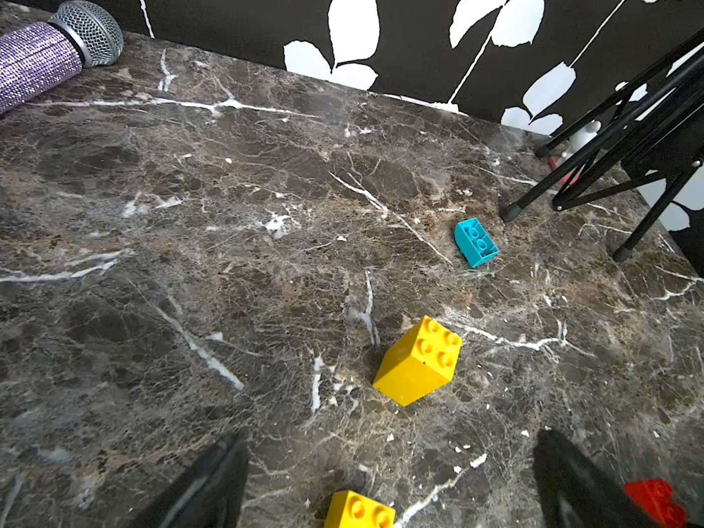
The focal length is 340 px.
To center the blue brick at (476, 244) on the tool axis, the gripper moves 10.3 cm to the right and 7.7 cm down.
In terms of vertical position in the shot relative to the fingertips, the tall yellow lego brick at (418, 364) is further up.
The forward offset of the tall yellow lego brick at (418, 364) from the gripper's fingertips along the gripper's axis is 10.6 cm.
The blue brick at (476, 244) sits 31.3 cm from the gripper's fingertips.
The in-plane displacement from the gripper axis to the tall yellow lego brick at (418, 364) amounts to 2.2 cm to the right and 7.3 cm down.
